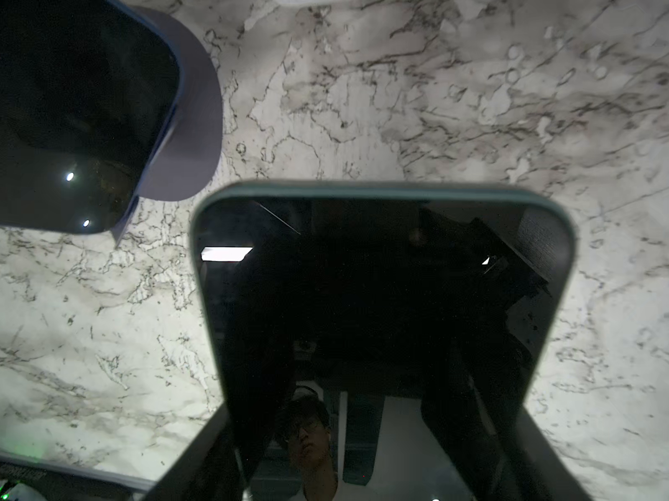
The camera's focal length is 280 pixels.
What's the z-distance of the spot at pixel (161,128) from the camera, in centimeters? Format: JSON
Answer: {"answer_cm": 9}
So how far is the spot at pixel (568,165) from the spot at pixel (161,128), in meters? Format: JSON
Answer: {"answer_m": 0.16}
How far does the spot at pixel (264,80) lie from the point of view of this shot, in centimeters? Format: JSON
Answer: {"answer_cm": 13}
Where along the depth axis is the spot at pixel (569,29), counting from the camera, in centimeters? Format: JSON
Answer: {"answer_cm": 10}
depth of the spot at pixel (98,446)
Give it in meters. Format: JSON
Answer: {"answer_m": 0.24}
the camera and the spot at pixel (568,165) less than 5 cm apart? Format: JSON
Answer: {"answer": false}
